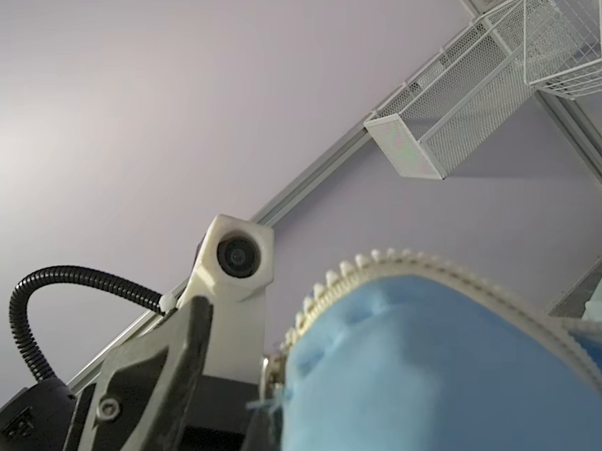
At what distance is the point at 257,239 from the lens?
22.8 cm

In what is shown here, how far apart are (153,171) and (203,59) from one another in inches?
7.14

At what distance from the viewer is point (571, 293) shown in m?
0.743

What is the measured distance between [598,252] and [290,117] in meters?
0.562

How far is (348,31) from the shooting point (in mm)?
730

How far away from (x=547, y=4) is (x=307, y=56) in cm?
33.9

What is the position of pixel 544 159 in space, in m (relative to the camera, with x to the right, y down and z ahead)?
(0.408, -0.107, 0.795)

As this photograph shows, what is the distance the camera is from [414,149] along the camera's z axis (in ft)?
2.019

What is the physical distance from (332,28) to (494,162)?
0.339m

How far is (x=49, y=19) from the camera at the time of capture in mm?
670

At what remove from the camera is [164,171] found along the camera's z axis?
709mm

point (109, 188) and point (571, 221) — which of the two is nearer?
point (109, 188)

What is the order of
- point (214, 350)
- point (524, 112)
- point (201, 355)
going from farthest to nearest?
point (524, 112) > point (214, 350) > point (201, 355)

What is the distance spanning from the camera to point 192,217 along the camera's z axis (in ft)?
2.363

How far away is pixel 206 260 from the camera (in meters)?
0.216

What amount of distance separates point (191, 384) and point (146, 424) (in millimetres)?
15

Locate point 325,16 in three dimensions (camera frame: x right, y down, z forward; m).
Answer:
(0.040, -0.318, 0.723)

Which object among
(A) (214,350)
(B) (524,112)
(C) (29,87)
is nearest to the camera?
(A) (214,350)

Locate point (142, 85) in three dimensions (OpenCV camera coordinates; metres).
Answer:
(-0.245, -0.204, 0.695)

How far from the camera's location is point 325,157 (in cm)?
71.8

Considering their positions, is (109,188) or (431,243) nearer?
(109,188)

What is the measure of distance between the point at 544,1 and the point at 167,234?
61.4 cm

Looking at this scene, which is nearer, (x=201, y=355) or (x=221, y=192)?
(x=201, y=355)
